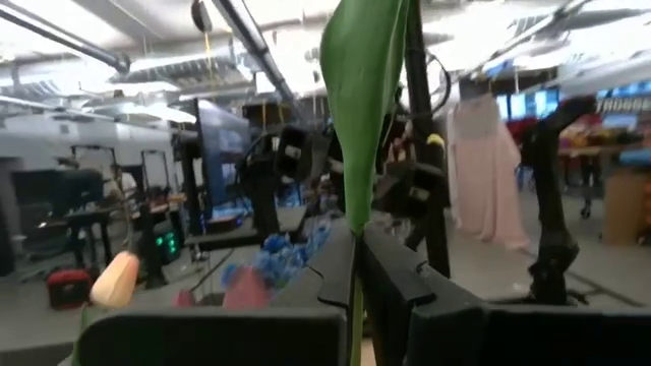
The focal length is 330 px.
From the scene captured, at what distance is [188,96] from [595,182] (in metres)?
5.823

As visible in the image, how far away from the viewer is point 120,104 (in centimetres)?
484.4

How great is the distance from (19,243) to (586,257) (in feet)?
21.857

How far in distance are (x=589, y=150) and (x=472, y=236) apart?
1611 millimetres

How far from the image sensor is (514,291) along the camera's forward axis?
8.714ft

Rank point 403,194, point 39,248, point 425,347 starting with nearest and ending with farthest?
point 425,347 < point 403,194 < point 39,248

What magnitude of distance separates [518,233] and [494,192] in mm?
514

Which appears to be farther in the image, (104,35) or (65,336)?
(104,35)

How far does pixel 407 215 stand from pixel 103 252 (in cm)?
486.6

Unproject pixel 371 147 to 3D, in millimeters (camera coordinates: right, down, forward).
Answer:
(13, -12, 100)

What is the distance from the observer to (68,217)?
3.897 m

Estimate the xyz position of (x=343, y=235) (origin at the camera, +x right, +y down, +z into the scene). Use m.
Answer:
(0.004, 0.014, 0.094)

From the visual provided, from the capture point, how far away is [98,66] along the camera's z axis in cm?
411.5

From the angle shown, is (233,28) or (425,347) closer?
(425,347)

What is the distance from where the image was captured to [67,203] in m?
3.900

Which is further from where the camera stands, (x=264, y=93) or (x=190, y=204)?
(x=264, y=93)

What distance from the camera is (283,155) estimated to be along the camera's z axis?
0.390 m

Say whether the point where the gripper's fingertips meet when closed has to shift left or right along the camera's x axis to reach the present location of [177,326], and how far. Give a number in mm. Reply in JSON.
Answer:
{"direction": "left", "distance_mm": 26}

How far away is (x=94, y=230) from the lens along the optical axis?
13.333ft

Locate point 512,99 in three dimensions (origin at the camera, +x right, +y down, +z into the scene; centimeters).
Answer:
(276.0, -130.6, 490.8)

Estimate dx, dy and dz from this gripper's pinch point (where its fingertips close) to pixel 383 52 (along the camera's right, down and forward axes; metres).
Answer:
(0.006, -0.056, -0.018)

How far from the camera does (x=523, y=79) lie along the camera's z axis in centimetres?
485.6

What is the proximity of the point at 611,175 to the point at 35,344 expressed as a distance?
18.702ft

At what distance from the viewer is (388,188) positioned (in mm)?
343

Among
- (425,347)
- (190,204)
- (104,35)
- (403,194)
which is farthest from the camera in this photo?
(104,35)

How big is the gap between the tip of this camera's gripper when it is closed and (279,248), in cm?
34.0

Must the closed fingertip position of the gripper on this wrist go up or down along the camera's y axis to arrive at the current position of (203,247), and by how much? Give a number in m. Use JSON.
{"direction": "down", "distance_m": 0.232}
